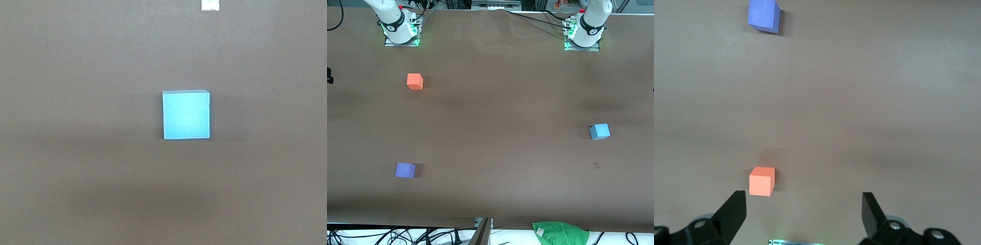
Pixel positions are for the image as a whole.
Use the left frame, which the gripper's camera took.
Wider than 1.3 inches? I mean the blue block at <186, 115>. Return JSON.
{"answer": true}
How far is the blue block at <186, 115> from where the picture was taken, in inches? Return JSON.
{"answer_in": 19.8}
